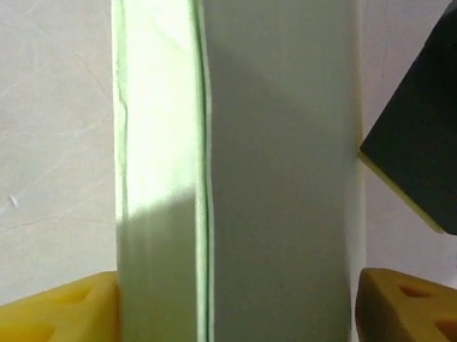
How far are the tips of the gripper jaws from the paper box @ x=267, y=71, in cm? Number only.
4.5
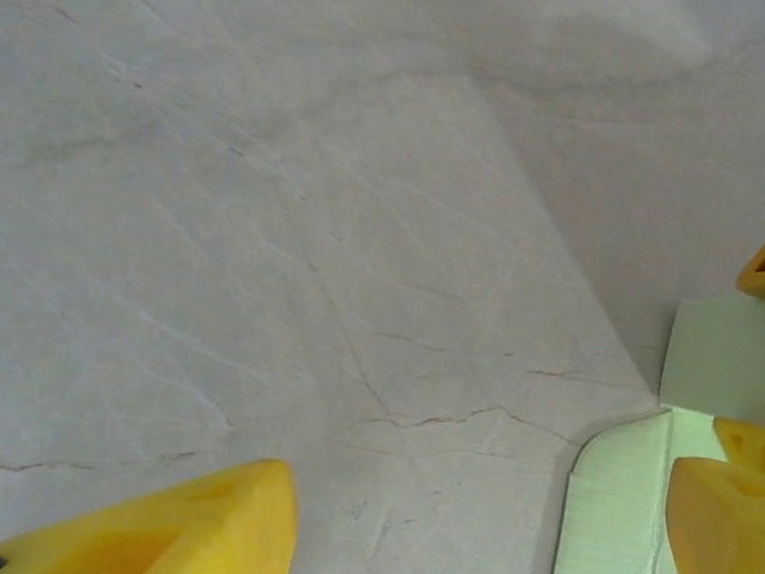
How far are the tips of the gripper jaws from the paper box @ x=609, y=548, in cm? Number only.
13.7
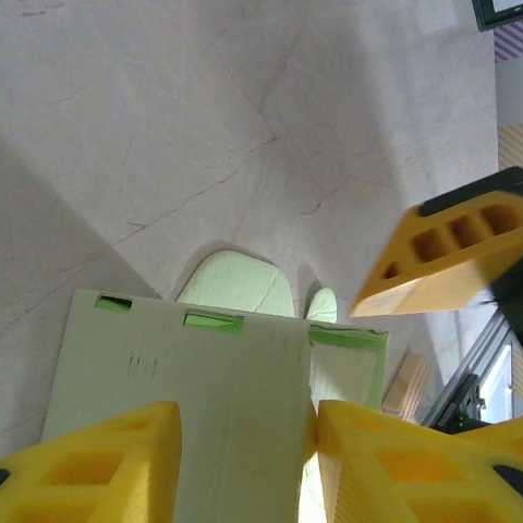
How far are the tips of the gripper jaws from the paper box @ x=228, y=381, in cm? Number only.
1.1
